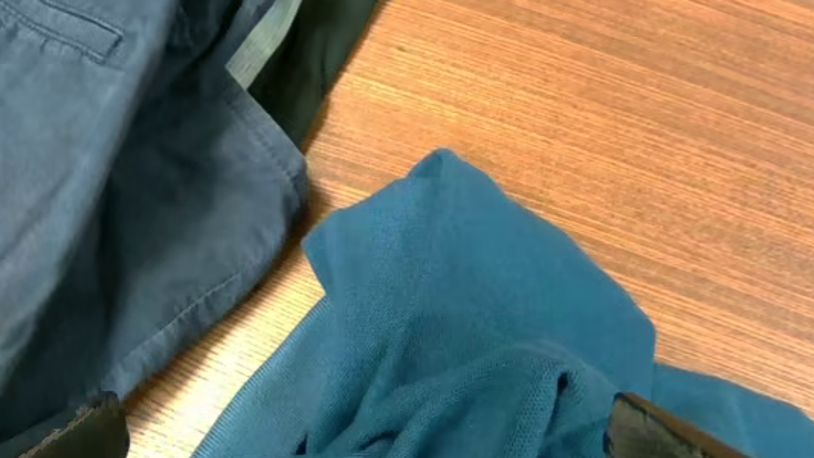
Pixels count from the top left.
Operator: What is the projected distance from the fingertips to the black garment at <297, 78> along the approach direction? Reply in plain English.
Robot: 0.207 m ahead.
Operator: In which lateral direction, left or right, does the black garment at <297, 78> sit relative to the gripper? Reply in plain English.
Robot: Left, no doubt.
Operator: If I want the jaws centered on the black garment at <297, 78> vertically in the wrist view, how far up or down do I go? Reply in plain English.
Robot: Shift 0.034 m up to line up.
